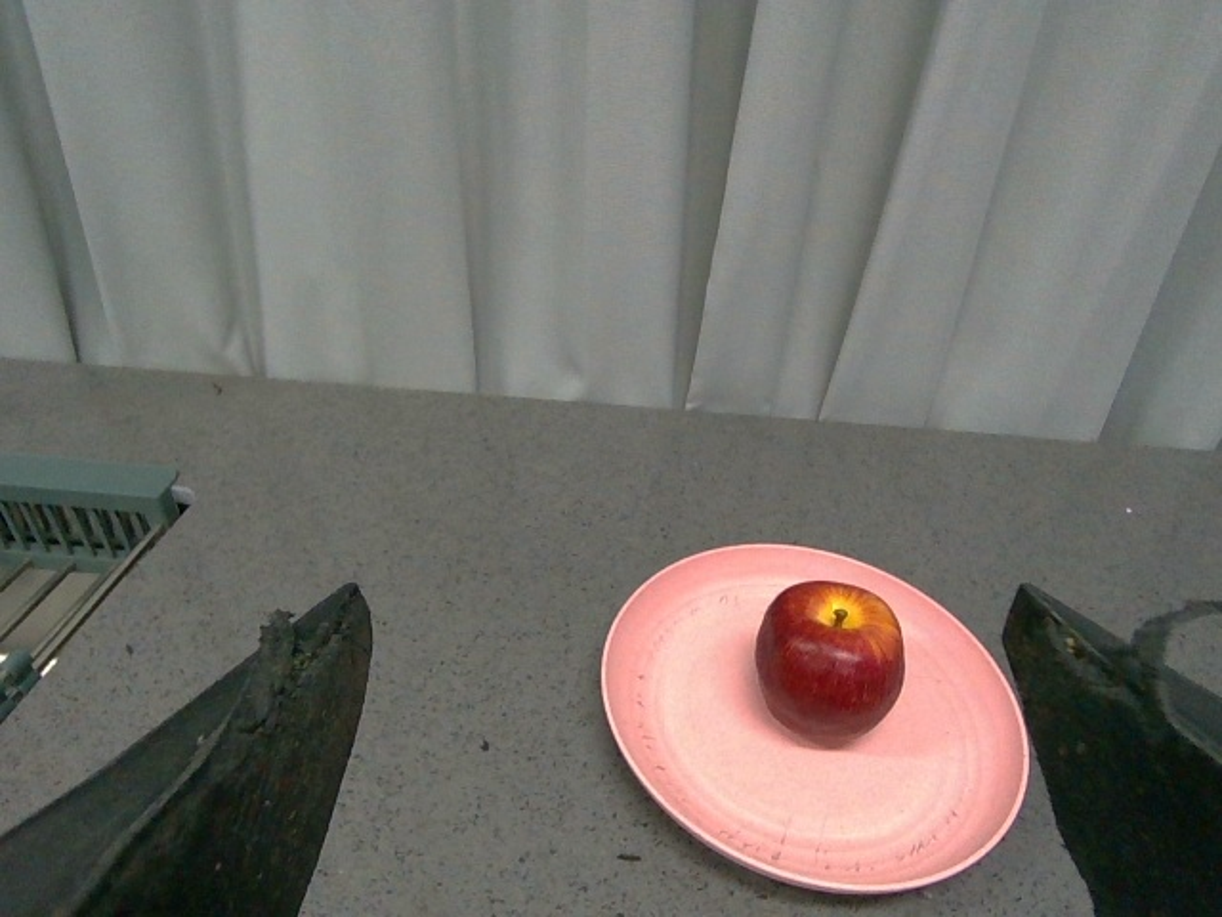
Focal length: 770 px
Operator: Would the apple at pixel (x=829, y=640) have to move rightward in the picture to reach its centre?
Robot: No.
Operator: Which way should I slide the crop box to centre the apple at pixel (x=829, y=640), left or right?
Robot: Right.
